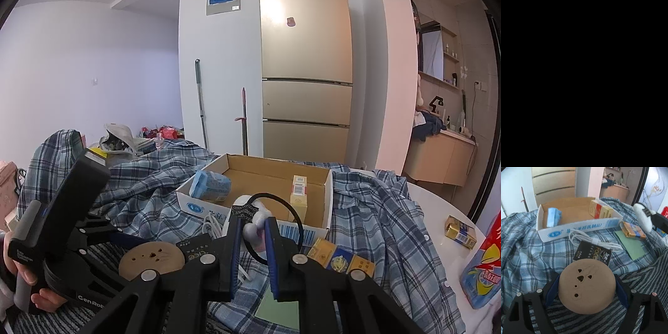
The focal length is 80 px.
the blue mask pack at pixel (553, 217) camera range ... 5in
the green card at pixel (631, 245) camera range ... 7in
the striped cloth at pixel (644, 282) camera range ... 4in
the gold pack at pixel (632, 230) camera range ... 8in
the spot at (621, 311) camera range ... 3in
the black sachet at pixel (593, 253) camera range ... 6in
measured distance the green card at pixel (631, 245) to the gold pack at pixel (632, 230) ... 2in
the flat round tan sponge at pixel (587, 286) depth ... 4in
